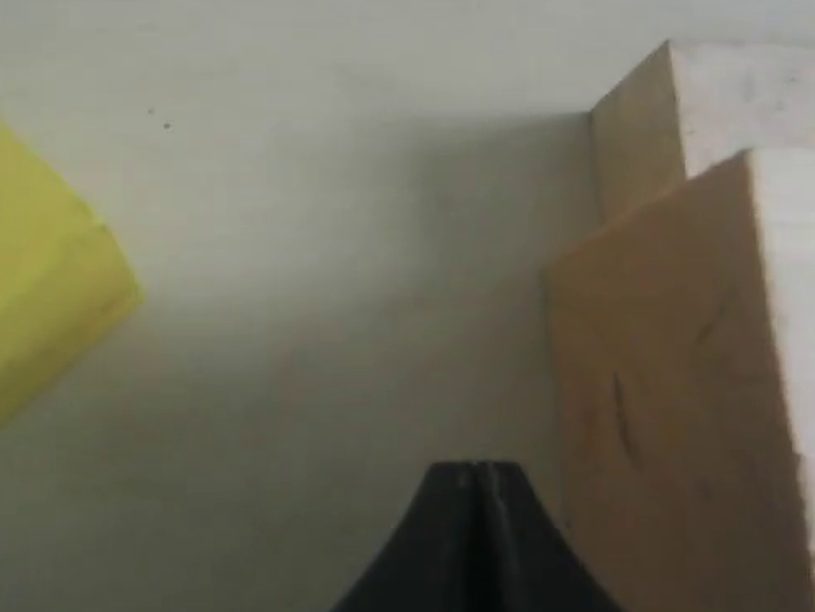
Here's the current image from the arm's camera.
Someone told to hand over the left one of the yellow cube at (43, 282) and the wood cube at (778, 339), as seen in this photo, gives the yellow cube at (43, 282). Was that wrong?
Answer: no
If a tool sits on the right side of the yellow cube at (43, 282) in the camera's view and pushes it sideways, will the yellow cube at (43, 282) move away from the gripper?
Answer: yes
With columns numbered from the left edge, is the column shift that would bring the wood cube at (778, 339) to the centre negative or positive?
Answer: negative
